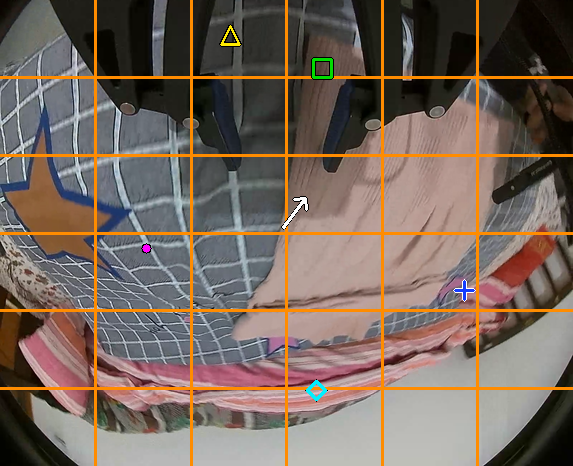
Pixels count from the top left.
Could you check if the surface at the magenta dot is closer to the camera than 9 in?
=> Yes.
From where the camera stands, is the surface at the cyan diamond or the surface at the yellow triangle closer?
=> Should be the surface at the yellow triangle.
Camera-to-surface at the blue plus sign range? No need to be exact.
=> The depth is 21 in.
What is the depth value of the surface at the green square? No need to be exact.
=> The camera is 4 in from the surface at the green square.
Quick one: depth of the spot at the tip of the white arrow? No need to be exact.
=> It's 6 in away.
